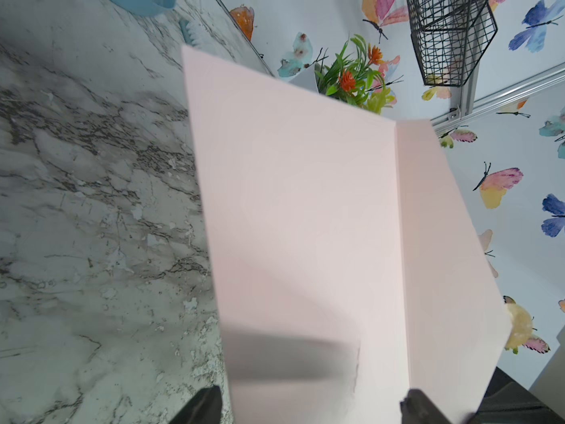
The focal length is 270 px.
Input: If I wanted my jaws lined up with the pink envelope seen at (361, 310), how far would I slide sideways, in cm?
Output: Right 2.3 centimeters
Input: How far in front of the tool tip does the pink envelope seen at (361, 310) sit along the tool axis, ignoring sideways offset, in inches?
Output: 1.1 inches
